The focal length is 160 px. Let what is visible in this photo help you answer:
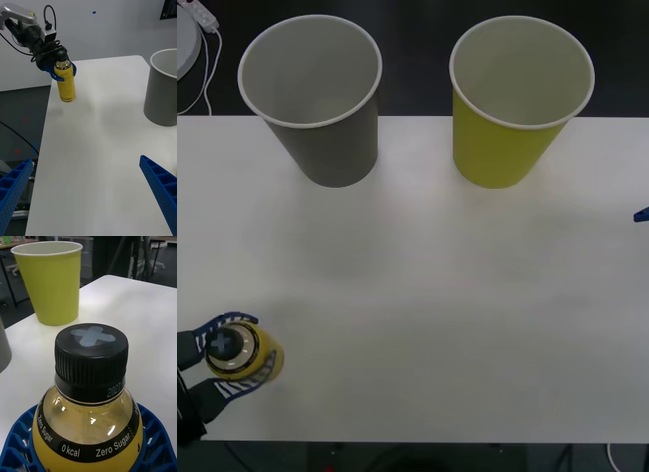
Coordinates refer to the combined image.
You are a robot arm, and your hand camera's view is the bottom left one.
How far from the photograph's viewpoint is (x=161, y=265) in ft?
11.116

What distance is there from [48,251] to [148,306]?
438 mm

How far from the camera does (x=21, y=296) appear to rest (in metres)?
2.569

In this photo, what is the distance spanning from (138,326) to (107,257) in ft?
5.271

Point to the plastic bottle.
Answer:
(89, 414)

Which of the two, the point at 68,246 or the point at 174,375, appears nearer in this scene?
the point at 174,375

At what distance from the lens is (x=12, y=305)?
7.778 feet

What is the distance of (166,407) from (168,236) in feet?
8.542

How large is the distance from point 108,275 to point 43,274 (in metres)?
0.638

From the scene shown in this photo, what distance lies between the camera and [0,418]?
0.327 m

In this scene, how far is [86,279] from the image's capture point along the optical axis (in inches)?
116.32

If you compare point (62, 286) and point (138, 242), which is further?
point (138, 242)

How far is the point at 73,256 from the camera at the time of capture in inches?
16.96

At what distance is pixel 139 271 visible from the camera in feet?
9.218

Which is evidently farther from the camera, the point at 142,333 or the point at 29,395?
the point at 142,333

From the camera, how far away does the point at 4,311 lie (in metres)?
2.266

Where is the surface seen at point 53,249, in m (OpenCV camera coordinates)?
(-0.120, -0.363, 0.543)

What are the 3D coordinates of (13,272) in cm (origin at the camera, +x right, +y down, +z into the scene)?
(-153.0, -166.6, 321.4)
